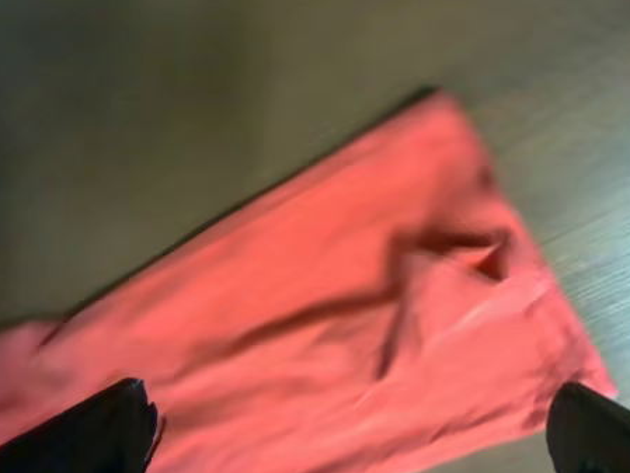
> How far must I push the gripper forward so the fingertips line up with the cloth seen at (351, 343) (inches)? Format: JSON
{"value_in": 6.7}
